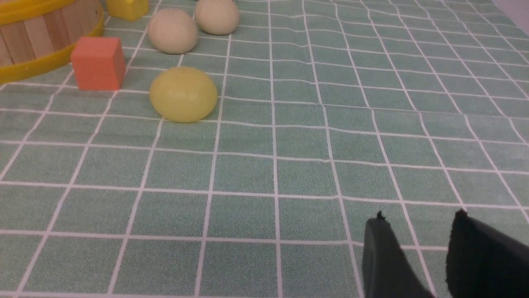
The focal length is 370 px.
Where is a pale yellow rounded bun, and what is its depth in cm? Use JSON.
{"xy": [171, 28], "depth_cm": 39.2}
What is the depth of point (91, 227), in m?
0.24
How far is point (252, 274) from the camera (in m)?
0.23
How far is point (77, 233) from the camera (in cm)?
23.8
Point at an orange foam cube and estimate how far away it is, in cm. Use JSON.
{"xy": [96, 58], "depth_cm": 32.5}
